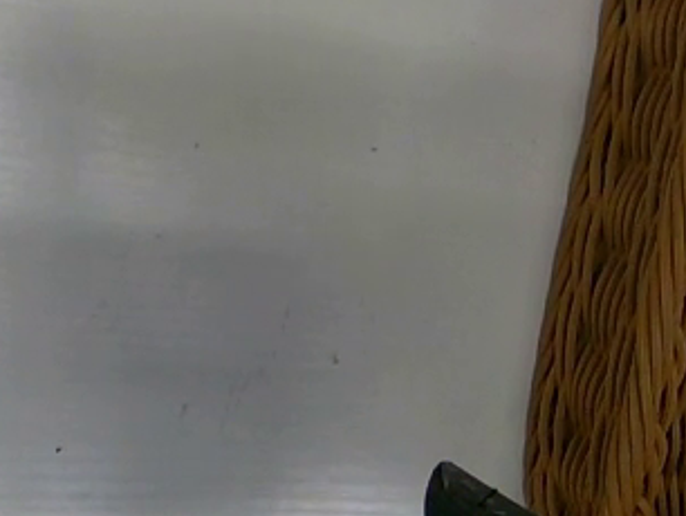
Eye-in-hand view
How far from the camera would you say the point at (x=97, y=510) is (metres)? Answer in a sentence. The distance between the lens and the point at (x=97, y=510) is 0.263m.
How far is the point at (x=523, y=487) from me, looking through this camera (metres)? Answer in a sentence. The range from the camera to the point at (x=523, y=487) is 0.311m.
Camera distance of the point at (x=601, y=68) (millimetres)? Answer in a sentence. The camera is separated from the point at (x=601, y=68) by 290mm.
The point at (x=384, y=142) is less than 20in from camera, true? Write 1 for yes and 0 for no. 1
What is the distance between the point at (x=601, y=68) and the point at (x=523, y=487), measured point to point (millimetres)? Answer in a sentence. As the crow flies, the point at (x=601, y=68) to the point at (x=523, y=487) is 138mm.
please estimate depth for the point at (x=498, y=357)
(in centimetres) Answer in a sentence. The camera sees the point at (x=498, y=357) at a depth of 30.1cm.
